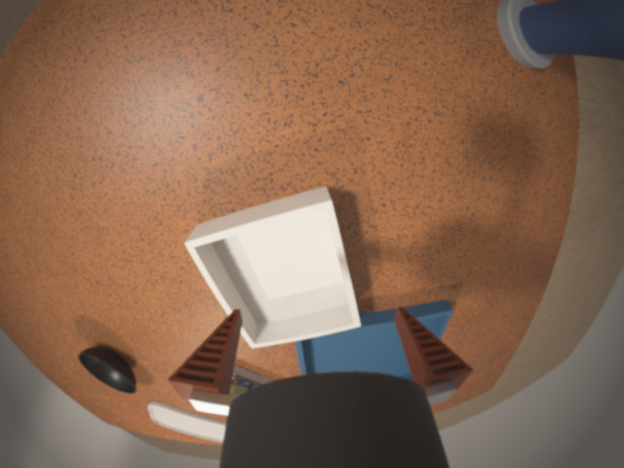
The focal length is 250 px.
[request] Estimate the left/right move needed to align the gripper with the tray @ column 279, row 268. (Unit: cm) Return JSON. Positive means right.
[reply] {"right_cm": -4}
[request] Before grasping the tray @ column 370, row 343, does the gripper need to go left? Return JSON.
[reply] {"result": false}
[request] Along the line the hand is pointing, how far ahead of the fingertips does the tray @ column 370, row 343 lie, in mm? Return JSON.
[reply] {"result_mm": 130}
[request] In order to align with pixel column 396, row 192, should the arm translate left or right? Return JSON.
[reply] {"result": "right"}
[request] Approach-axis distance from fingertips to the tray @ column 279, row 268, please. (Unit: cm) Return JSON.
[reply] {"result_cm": 12}
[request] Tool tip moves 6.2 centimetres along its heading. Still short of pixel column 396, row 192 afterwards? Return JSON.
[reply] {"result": true}
